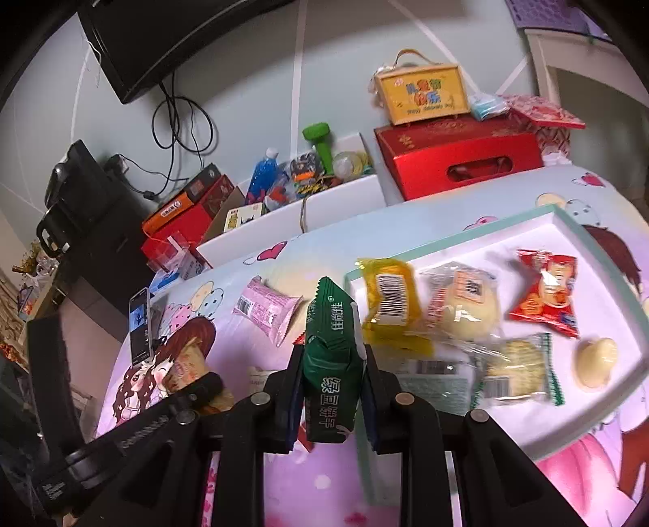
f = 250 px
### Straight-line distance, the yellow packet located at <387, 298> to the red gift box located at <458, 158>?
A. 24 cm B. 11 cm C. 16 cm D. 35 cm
D

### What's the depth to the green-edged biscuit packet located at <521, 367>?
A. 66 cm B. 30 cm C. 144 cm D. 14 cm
D

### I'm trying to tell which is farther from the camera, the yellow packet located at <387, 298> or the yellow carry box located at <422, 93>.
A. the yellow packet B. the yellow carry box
B

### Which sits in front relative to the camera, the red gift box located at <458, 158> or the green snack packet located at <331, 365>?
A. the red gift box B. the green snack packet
B

